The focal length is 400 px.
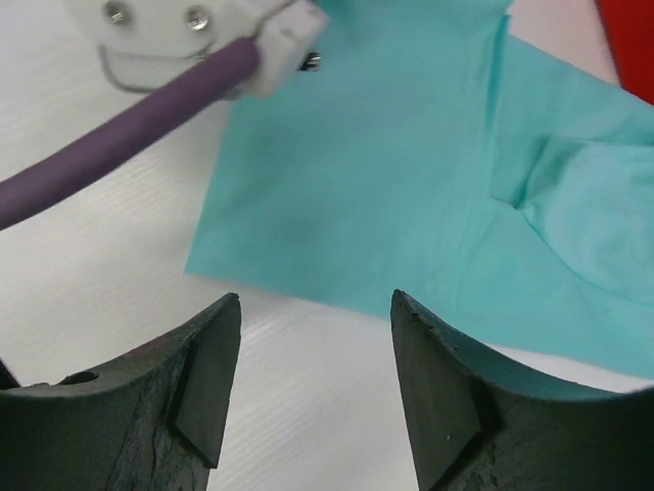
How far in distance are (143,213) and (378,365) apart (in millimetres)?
172

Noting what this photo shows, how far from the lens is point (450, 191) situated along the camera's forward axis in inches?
10.78

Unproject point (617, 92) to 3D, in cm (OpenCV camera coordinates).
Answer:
(22.2, -11.9, 30.2)

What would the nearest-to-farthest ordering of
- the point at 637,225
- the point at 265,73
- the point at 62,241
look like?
the point at 265,73 < the point at 62,241 < the point at 637,225

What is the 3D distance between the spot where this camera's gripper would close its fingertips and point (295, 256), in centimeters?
9.5

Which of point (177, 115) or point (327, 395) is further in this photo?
point (327, 395)

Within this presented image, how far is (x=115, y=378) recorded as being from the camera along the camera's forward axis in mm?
73

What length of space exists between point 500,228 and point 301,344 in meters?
0.165

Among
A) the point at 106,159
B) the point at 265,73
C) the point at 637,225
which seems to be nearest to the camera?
the point at 106,159

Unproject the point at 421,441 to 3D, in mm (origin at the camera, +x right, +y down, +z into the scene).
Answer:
(25, 52, 107)

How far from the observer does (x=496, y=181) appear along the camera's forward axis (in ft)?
0.938

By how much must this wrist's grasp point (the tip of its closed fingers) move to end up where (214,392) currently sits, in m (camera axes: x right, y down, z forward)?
(-0.027, 0.019, -0.039)

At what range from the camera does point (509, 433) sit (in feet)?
0.191

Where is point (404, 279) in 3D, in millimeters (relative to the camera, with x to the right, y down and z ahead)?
(51, 20, 267)

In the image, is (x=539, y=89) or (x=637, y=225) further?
(x=637, y=225)

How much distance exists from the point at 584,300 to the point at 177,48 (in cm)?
34.7

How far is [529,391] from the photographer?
6.6 cm

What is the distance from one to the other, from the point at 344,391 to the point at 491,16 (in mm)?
274

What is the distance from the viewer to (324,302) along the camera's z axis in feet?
0.820

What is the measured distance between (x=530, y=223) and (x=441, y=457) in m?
0.254

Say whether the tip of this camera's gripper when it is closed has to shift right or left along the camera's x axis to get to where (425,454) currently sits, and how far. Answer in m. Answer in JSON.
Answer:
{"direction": "right", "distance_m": 0.029}

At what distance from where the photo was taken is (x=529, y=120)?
0.956ft

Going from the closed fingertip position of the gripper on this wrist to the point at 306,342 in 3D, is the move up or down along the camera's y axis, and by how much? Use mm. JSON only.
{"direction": "down", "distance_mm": 38}

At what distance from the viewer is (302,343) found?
0.813 ft

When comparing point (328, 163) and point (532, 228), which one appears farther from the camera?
point (532, 228)

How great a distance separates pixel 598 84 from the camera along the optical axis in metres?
0.302

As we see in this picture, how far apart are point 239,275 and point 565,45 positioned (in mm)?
296
